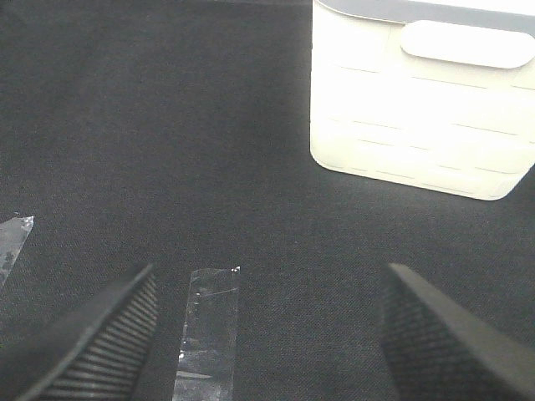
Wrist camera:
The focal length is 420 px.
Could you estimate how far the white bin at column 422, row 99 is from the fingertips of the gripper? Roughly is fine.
275 mm

